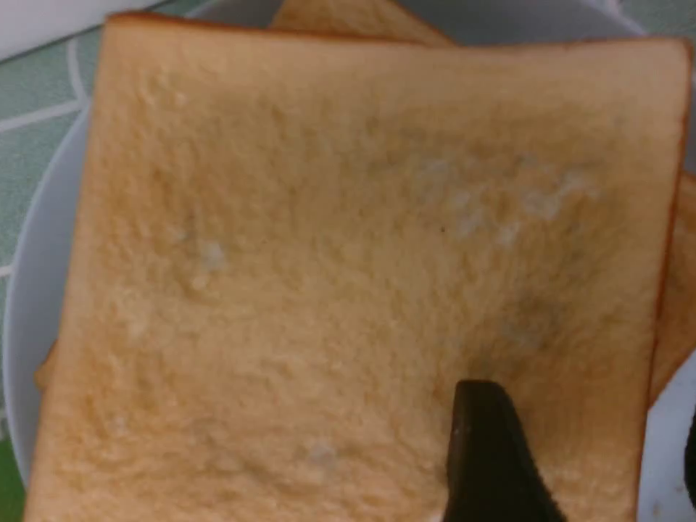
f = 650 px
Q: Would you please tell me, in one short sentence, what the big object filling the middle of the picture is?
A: It is a slice of toasted bread.
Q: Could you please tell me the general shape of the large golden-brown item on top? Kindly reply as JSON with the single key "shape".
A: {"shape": "square"}
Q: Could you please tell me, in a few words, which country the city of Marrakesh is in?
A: Morocco
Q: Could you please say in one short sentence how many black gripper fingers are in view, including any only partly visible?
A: There are two black gripper fingers in view.
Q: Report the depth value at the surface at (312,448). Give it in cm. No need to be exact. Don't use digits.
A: thirteen centimetres
